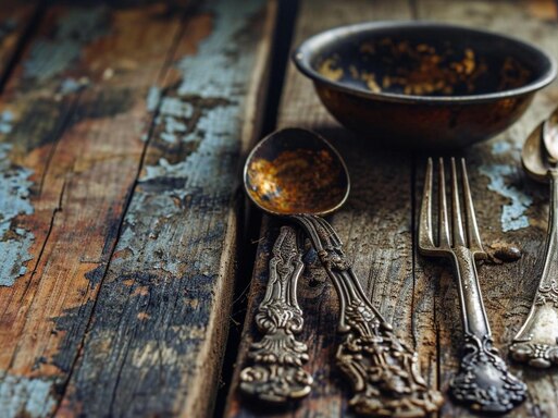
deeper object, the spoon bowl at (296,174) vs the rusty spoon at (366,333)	the spoon bowl
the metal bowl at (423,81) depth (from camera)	614mm
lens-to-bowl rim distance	525mm
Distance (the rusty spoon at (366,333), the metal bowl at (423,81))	201mm
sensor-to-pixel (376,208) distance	531mm
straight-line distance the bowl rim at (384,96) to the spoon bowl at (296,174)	54mm
